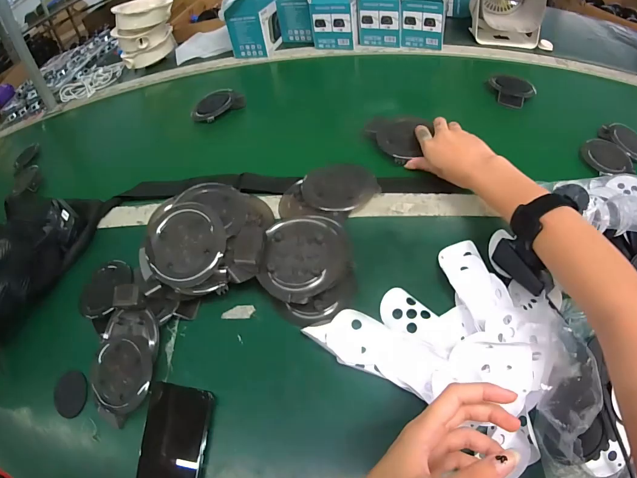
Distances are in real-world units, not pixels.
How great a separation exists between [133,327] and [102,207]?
0.249m

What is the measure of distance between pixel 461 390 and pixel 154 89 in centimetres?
98.2

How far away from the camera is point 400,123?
50.1 centimetres

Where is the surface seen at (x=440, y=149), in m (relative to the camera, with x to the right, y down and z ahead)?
(0.140, -0.106, 0.412)

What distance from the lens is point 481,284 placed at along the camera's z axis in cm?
34.6

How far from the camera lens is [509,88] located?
0.540 m

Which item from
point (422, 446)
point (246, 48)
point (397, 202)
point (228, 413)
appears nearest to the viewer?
point (422, 446)

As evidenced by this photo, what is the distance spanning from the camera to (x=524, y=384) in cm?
27.0

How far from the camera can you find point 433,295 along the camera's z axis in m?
0.359

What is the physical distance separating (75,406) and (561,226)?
537 millimetres

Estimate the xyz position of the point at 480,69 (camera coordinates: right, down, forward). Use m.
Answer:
(0.360, -0.398, 0.738)

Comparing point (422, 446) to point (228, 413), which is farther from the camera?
point (228, 413)

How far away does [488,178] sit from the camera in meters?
0.350

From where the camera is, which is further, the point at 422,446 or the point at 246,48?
the point at 246,48

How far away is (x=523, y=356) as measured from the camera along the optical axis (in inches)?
10.93

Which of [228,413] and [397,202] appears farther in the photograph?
[397,202]

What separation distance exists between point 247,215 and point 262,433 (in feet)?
0.780

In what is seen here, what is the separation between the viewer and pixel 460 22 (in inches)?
29.70

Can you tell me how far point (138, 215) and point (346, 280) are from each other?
327 millimetres

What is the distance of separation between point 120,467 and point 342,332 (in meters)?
0.278

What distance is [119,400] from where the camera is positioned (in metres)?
0.324

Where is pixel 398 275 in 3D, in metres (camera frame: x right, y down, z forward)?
(0.083, 0.037, 0.381)

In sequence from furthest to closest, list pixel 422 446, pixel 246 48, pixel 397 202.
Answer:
pixel 246 48, pixel 397 202, pixel 422 446
